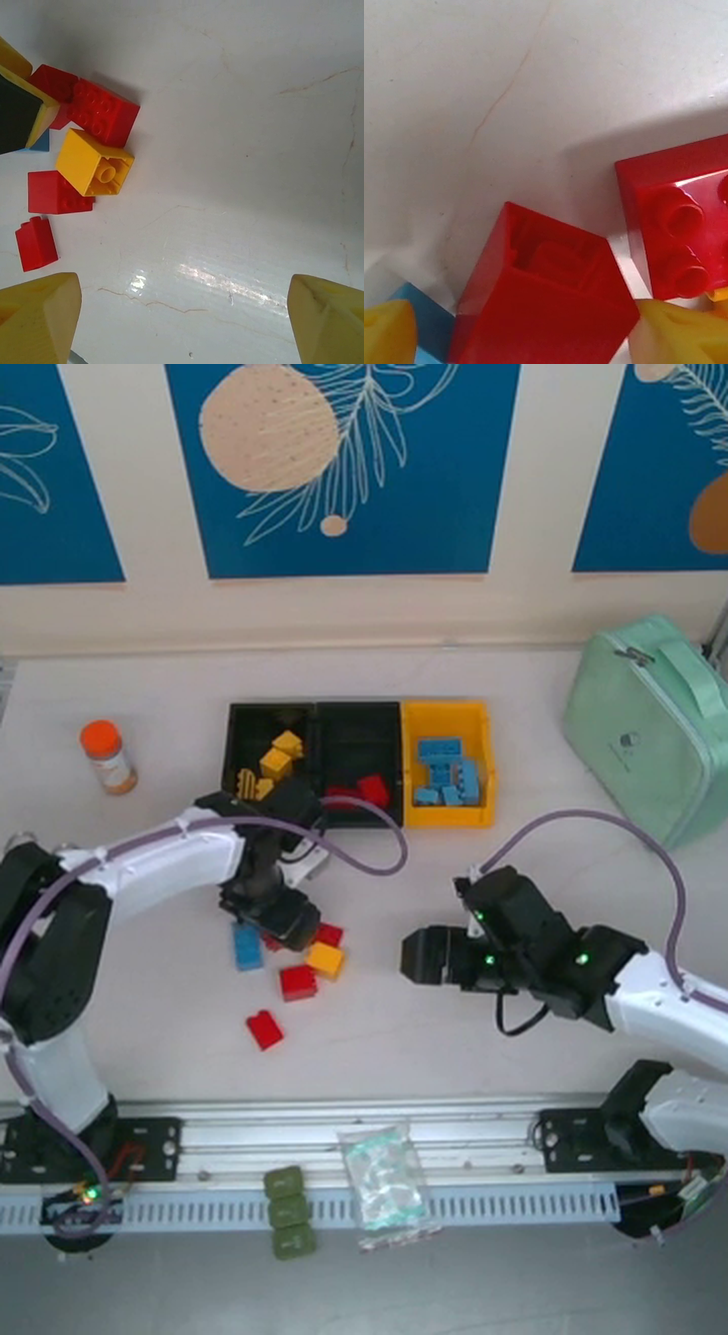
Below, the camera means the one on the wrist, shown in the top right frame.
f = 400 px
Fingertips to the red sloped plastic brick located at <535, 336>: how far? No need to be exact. Approximately 10 mm.
